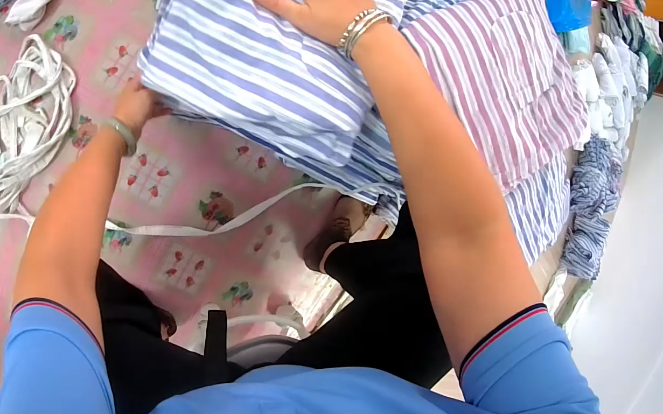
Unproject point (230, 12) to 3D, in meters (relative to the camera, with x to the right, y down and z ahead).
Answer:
(-0.090, -0.186, 0.263)

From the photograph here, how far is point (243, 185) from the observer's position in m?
0.639

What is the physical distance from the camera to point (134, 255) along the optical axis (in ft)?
1.857

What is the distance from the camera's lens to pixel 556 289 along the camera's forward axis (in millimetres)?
1494

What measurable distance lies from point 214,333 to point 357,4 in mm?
482

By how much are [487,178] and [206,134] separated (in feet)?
1.600

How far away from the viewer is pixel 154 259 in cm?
59.2

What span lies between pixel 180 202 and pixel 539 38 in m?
0.683

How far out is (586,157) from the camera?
47.88 inches

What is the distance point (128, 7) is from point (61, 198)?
413 mm

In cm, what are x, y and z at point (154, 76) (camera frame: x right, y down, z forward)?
(-17.2, -13.2, 27.5)

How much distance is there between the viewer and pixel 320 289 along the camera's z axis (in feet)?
2.732

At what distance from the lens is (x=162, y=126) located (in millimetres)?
520

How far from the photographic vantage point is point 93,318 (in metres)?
0.227

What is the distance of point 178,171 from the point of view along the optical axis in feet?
1.857

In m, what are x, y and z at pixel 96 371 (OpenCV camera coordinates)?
(-0.171, 0.125, 0.177)

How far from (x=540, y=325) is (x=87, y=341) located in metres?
0.335

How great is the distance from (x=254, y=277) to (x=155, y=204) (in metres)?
0.273
